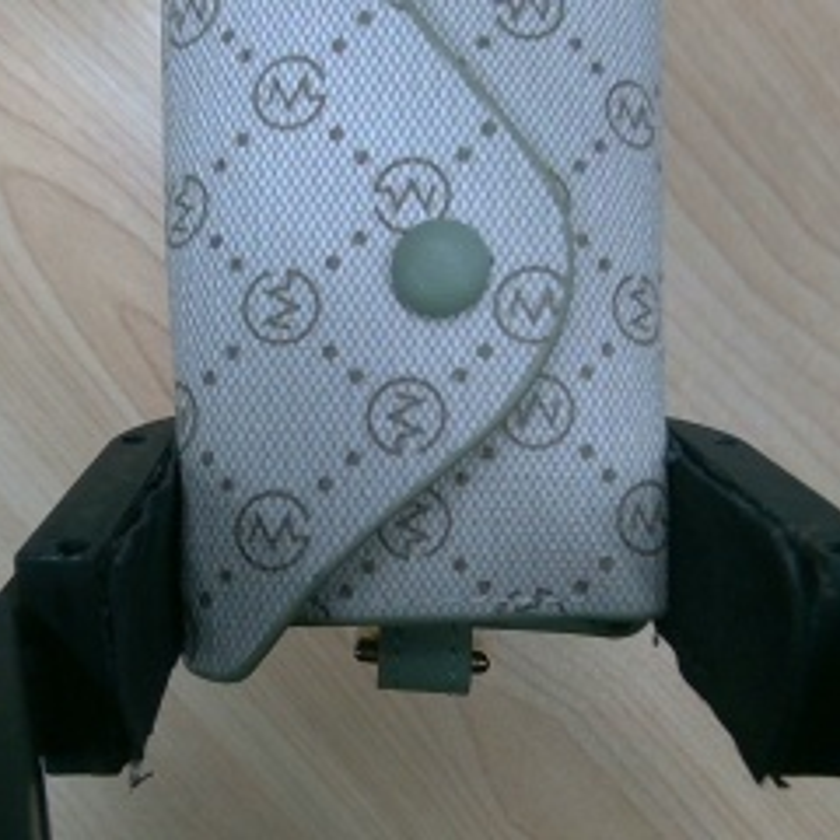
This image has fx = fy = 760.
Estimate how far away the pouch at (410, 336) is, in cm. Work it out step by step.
True span ~ 5.4 cm
Edge pixels: (177, 339), (660, 334)
Span in the image = sqrt((660 - 177)**2 + (339 - 334)**2) = 483 px
Distance = focal length * true span / span in the image = 760 * 5.4 / 483 = 8.5 cm
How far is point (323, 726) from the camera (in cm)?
16.0
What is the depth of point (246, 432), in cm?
8.3
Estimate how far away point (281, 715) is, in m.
0.160
